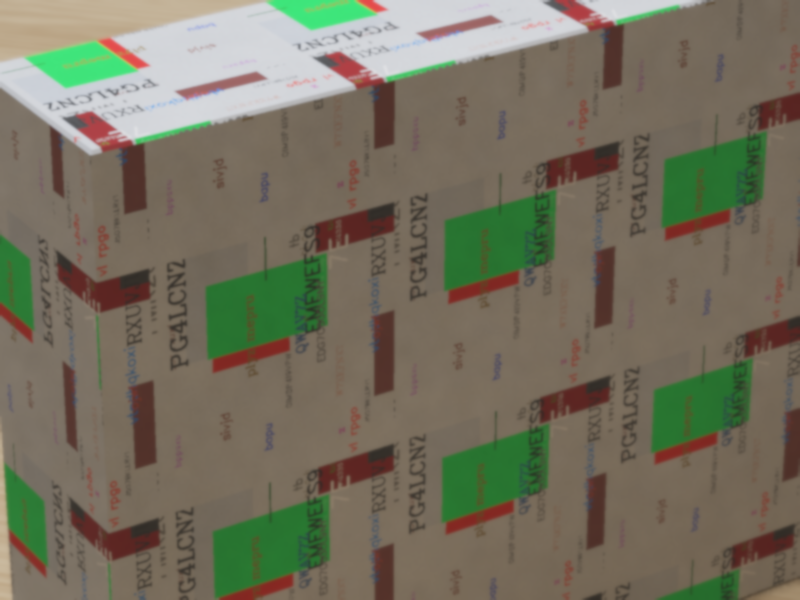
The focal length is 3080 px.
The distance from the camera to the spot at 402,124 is 69.6 centimetres.
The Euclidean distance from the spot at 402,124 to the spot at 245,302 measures 5.4 centimetres.
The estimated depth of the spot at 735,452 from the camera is 79.9 centimetres.
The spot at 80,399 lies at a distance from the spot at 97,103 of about 6.7 centimetres.
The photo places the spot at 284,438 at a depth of 71.4 centimetres.
